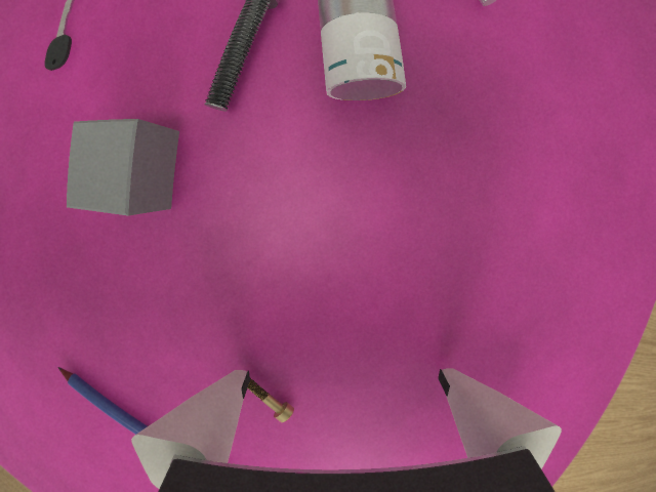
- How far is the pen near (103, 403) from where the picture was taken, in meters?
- approximately 0.172 meters
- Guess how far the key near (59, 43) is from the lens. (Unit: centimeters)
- approximately 13.7 centimeters
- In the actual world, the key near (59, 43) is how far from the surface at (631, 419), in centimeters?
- approximately 220.9 centimeters
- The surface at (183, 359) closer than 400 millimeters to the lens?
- yes
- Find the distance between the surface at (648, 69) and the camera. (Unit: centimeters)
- approximately 12.3 centimeters
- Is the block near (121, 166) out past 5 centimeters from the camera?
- yes
